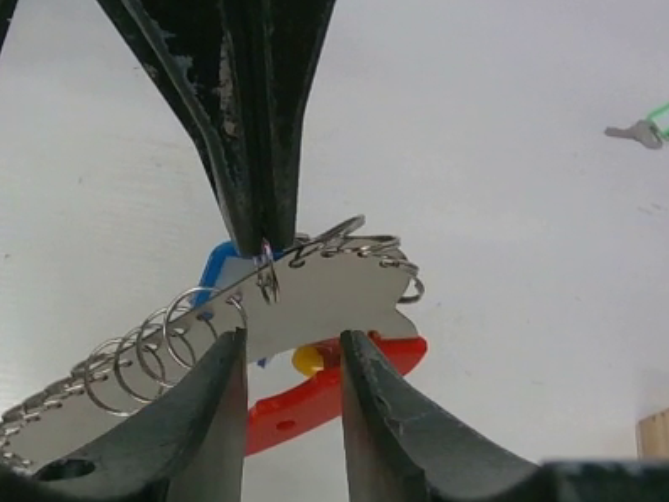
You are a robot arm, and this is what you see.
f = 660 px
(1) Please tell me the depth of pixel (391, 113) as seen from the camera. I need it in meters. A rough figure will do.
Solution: around 0.45 meters
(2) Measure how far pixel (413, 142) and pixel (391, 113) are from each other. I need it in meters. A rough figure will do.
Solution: around 0.03 meters
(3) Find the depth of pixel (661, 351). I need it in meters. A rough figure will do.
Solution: around 0.42 meters
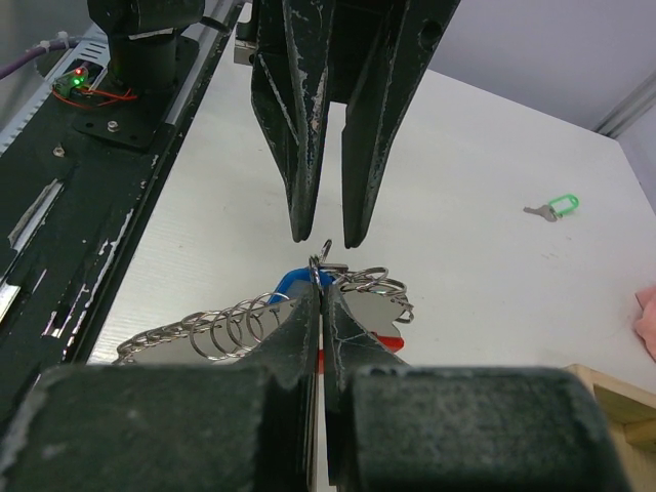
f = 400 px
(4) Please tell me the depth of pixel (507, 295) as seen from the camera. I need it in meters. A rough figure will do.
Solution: around 0.43 meters
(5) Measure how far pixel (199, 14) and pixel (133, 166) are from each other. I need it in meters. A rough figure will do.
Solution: around 0.15 meters
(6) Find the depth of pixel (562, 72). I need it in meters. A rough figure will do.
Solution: around 0.69 meters
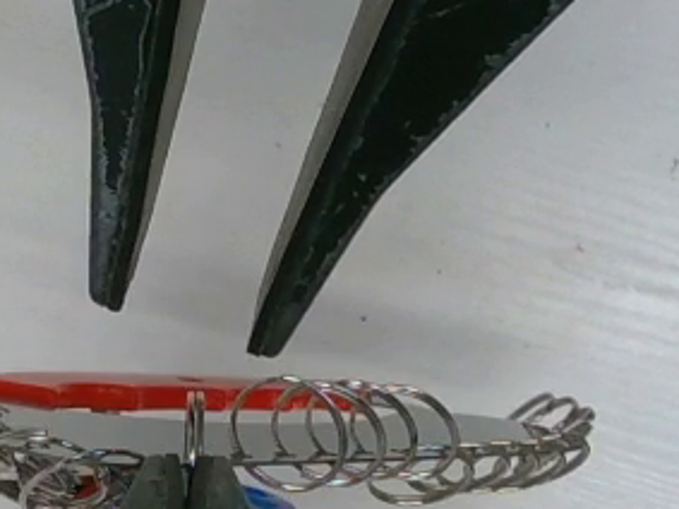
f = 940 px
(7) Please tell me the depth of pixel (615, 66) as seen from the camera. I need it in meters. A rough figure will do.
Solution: around 0.33 meters
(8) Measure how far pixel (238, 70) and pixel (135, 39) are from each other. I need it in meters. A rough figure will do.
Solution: around 0.23 meters
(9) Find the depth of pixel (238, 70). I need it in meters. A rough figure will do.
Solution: around 0.34 meters
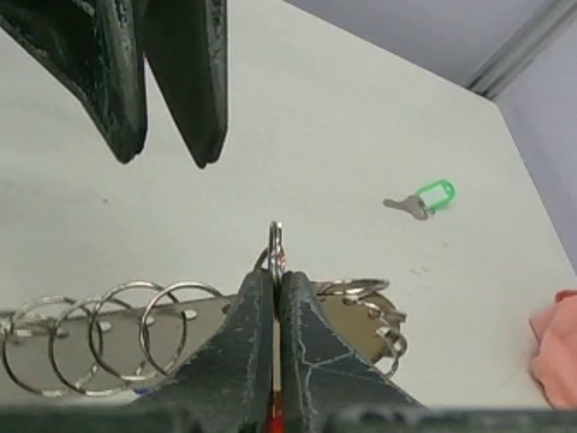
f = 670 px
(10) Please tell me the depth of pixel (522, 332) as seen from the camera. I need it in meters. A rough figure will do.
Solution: around 0.59 meters
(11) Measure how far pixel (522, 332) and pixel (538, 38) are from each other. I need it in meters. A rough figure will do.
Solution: around 0.43 meters
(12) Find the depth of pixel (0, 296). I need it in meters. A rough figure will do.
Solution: around 0.34 meters
